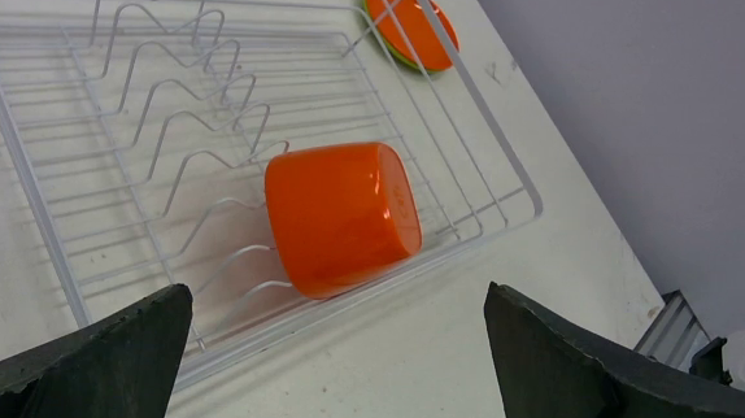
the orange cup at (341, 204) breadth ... 10.2 centimeters.
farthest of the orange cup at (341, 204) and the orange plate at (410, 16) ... The orange plate.
